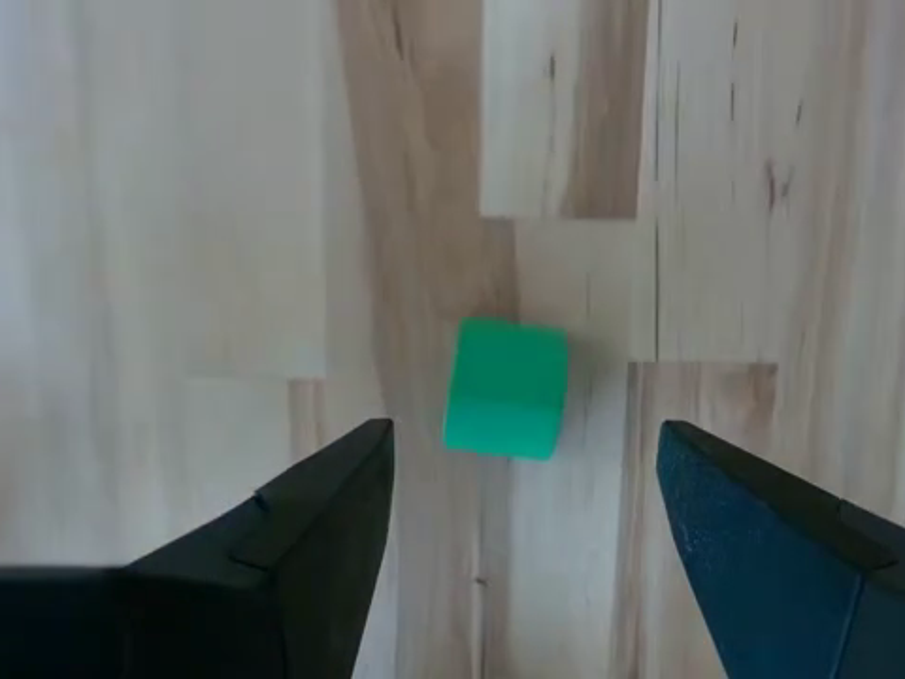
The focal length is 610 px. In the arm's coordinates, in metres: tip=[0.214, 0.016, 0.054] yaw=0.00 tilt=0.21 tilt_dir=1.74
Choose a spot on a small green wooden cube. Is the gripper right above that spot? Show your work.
Small green wooden cube: pixel (506, 385)
Spot straight below the gripper: (527, 388)
Error right in the picture ~ -0.006 m
Error up in the picture ~ 0.001 m
Picture right, in the arm's axes = (cos(yaw), sin(yaw)) = (cos(0.00), sin(0.00)) = (1.000, 0.000)
Picture up, in the arm's axes = (-sin(yaw), cos(yaw)) = (0.000, 1.000)
Move = error right * picture right + error up * picture up = -0.006 * (1.000, 0.000) + 0.001 * (0.000, 1.000) = (-0.006, 0.001) m
New position = tip + move = (0.214, 0.016) + (-0.006, 0.001) = (0.208, 0.017) m
Length of the move = sqrt((-0.006)**2 + 0.001**2) = 0.006 m
Lined up (within 0.02 m)? 0.006 < 0.02, so yes
